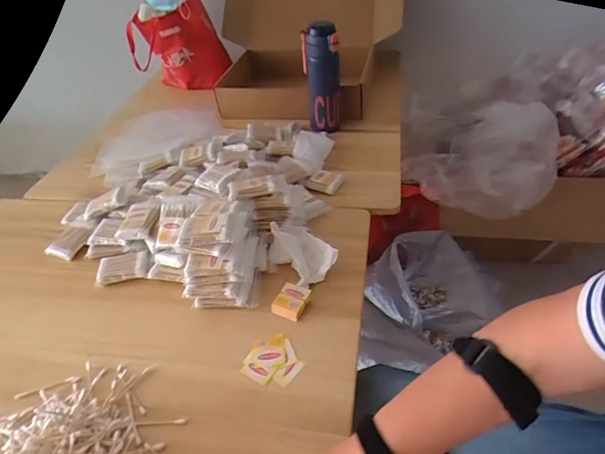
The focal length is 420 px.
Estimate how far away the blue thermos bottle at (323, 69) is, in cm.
92.0
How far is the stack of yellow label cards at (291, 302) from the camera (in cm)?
58.9
